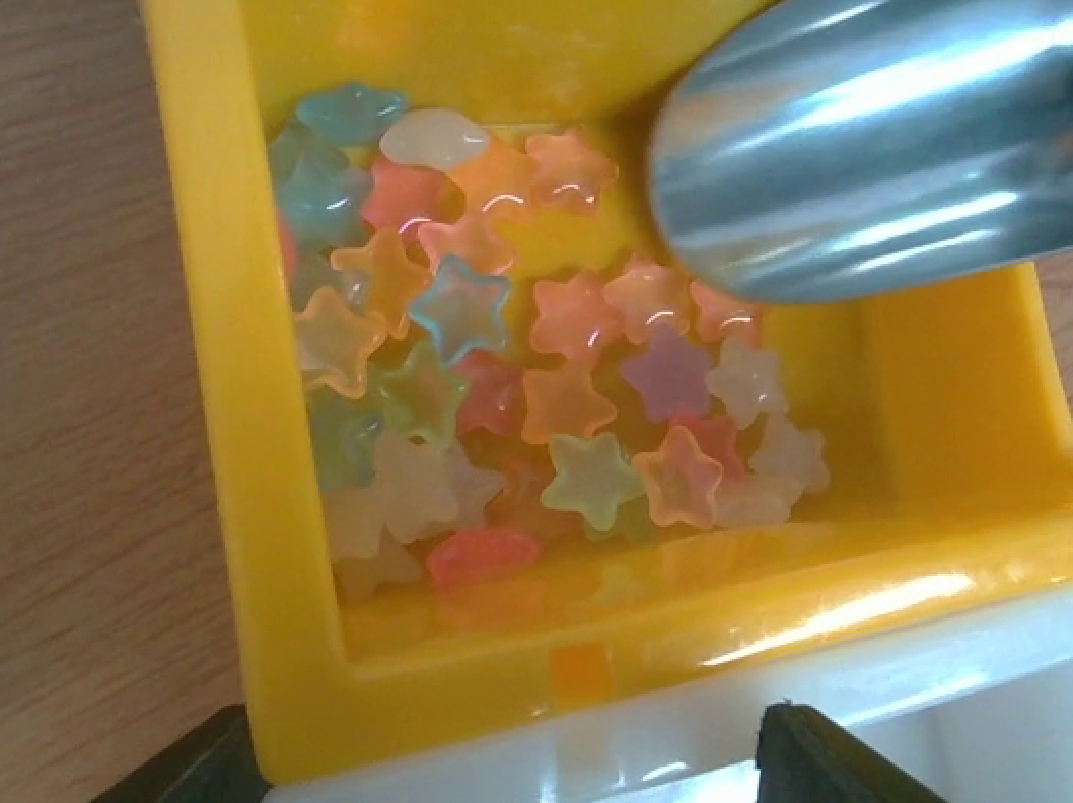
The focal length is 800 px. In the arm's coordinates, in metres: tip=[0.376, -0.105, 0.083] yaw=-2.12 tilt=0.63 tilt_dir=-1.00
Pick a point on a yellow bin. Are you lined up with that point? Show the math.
Yellow bin: pixel (437, 680)
Where the gripper would land if lowered straight down: (519, 756)
Offset right in the image ~ -0.012 m
Offset up in the image ~ 0.010 m
Image right, in the arm's axes = (cos(yaw), sin(yaw)) = (cos(-2.12), sin(-2.12)) = (-0.522, -0.853)
Image up, in the arm's axes = (-sin(yaw), cos(yaw)) = (0.853, -0.522)
Move = offset right * image right + offset up * image up = -0.012 * (-0.522, -0.853) + 0.010 * (0.853, -0.522) = (0.015, 0.005) m
Goal = tip + move = (0.376, -0.105) + (0.015, 0.005) = (0.391, -0.100) m
Length of the move = sqrt(0.015**2 + 0.005**2) = 0.016 m
Lined up (within 0.02 m)? 0.016 < 0.02, so yes
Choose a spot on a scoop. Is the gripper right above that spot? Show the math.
Scoop: pixel (889, 132)
Where the gripper would land if lowered straight down: (519, 756)
Offset right in the image ~ 0.080 m
Offset up in the image ~ 0.104 m
Image right, in the arm's axes = (cos(yaw), sin(yaw)) = (cos(-2.12), sin(-2.12)) = (-0.522, -0.853)
Image up, in the arm's axes = (-sin(yaw), cos(yaw)) = (0.853, -0.522)
Move = offset right * image right + offset up * image up = 0.080 * (-0.522, -0.853) + 0.104 * (0.853, -0.522) = (0.047, -0.123) m
Goal = tip + move = (0.376, -0.105) + (0.047, -0.123) = (0.423, -0.228) m
Length of the move = sqrt(0.047**2 + (-0.123)**2) = 0.132 m
Lined up (within 0.02 m)? 0.132 >= 0.02, so no
